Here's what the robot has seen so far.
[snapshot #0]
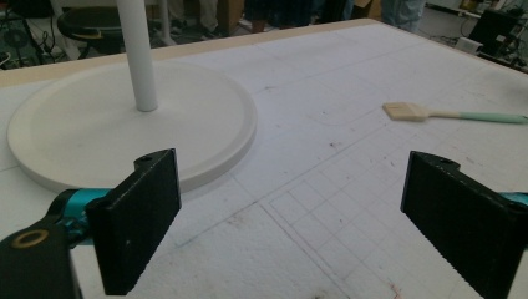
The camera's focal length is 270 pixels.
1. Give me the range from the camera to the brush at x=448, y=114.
34.1 centimetres.
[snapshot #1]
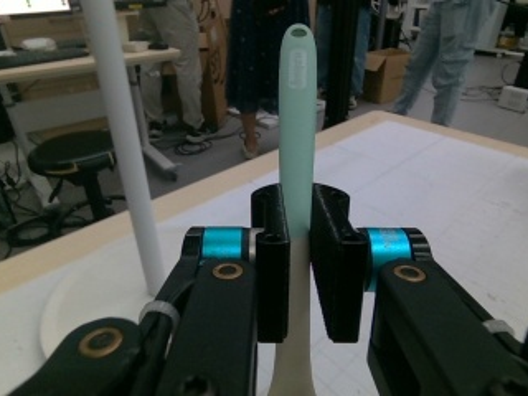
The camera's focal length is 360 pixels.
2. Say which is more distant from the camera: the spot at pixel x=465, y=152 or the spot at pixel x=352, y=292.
The spot at pixel x=465, y=152.
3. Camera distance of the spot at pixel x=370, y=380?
27.8 centimetres.
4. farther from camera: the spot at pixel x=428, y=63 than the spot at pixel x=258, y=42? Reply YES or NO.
YES.
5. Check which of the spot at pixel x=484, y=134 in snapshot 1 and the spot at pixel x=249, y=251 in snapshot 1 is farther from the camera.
The spot at pixel x=484, y=134 in snapshot 1.
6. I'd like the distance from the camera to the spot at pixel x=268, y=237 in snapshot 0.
18.1 centimetres.
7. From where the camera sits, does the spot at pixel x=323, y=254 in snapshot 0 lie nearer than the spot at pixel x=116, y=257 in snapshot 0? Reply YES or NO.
NO.
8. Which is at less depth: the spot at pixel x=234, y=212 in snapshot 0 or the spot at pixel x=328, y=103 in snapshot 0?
The spot at pixel x=234, y=212 in snapshot 0.
